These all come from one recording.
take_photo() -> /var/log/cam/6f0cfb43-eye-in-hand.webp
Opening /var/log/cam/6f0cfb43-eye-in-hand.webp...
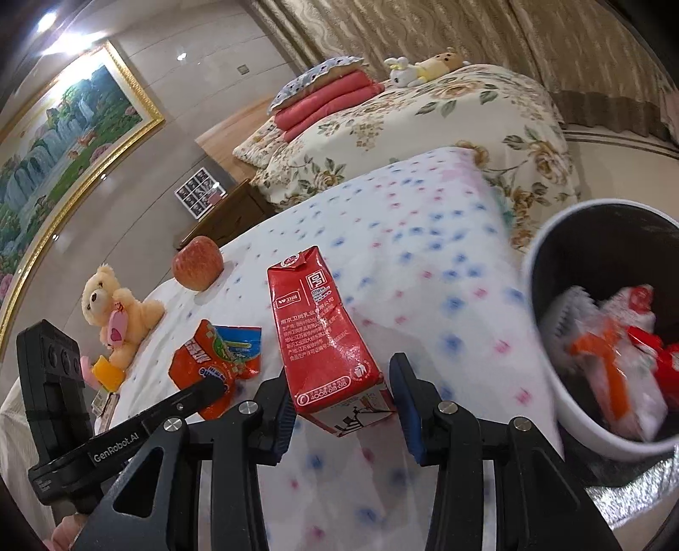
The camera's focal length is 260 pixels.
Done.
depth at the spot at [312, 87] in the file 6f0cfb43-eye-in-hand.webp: 934 mm.
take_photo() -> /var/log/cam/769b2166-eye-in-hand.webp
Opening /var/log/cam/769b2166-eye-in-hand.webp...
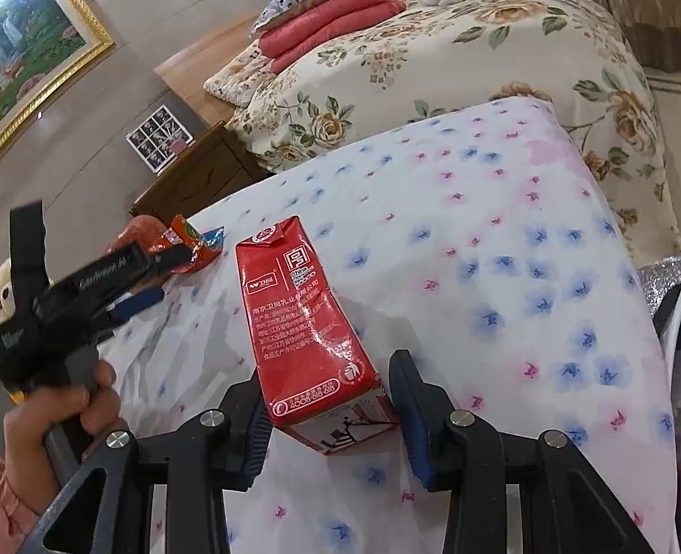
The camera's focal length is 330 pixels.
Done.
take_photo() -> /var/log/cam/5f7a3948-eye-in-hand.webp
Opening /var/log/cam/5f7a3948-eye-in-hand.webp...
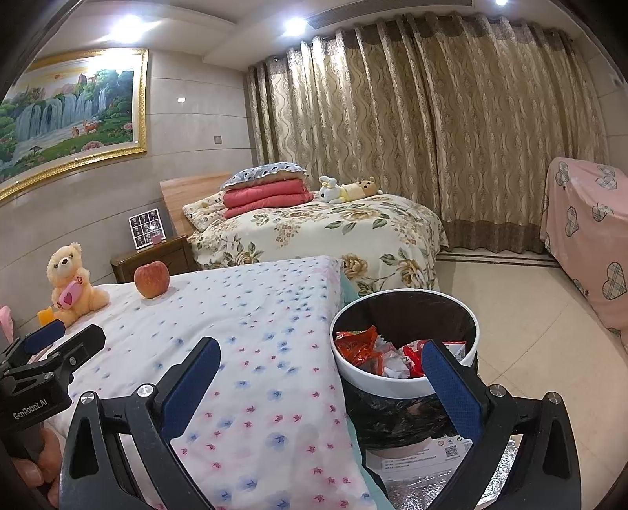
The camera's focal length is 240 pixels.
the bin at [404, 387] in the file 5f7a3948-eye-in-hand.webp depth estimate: 191 mm.
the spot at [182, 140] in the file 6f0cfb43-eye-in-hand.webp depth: 1155 mm.
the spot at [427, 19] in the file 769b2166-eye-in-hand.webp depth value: 628 mm.
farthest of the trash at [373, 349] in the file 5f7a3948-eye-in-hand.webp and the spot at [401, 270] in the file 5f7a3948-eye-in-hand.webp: The spot at [401, 270] in the file 5f7a3948-eye-in-hand.webp.
